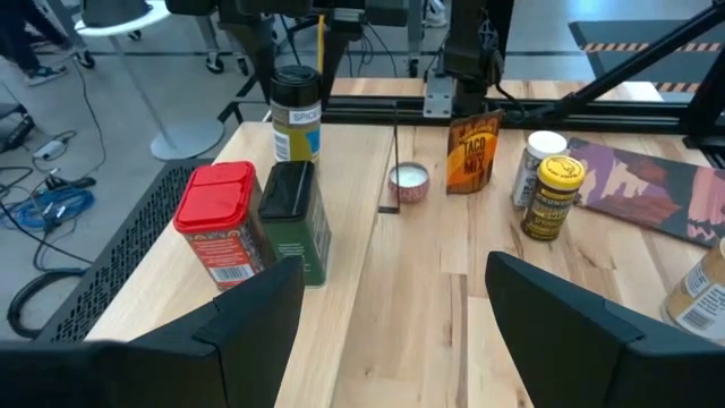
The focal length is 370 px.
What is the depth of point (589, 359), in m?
0.065
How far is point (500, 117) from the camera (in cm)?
49.6
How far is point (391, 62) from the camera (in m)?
2.409
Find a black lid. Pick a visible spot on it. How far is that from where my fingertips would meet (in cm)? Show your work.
Where the fingertips would meet: at (399, 271), depth ≈ 11.0 cm
Black lid: at (286, 196), depth ≈ 24.6 cm
Forward = object depth − fingertip depth = 24.6 − 11.0 = 13.6 cm
Right of the fingertips ≈ -6.3 cm
Down from the fingertips ≈ -2.6 cm
Distance = √(forward² + right² + down²) = √(13.6² + (-6.3)² + (-2.6)²) = 15.2 cm
